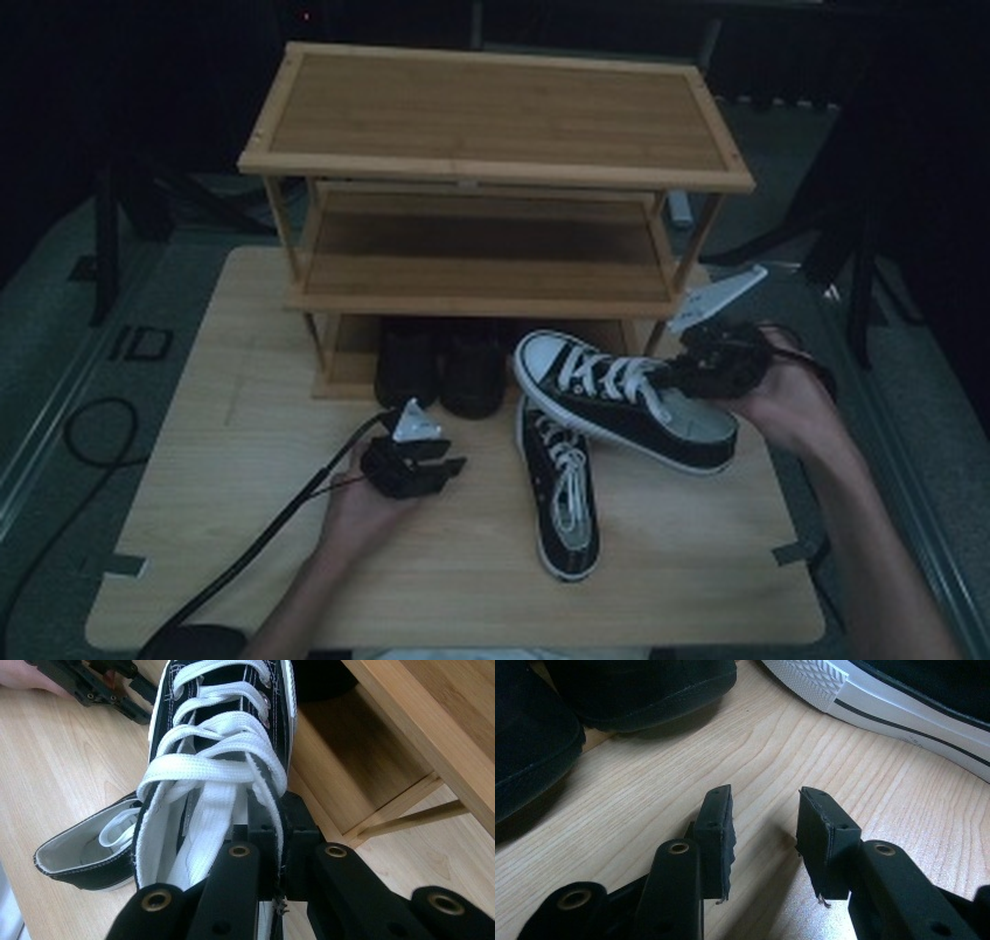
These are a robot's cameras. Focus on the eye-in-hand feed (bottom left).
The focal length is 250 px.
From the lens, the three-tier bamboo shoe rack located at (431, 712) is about 5.0 inches away.
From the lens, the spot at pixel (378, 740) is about 13.4 inches away.
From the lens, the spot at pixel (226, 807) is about 4.2 inches away.
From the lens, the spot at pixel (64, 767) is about 11.7 inches away.
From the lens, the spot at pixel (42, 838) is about 10.8 inches away.
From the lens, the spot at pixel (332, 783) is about 12.5 inches away.
